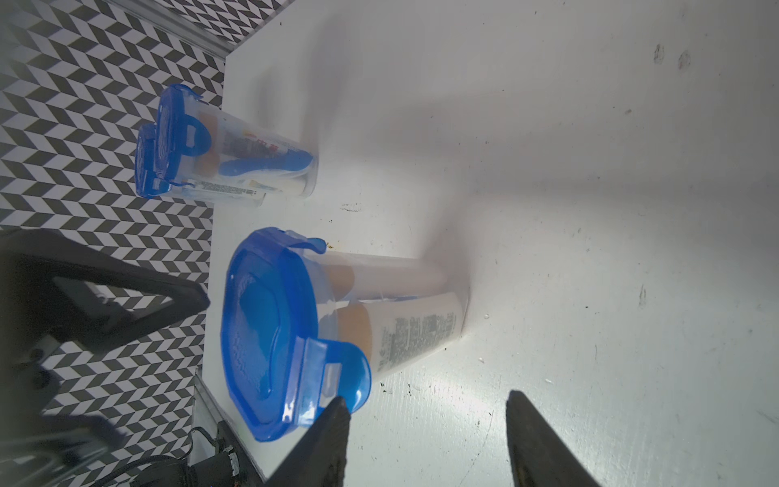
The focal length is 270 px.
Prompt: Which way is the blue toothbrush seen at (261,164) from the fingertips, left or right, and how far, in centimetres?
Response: left by 17.1

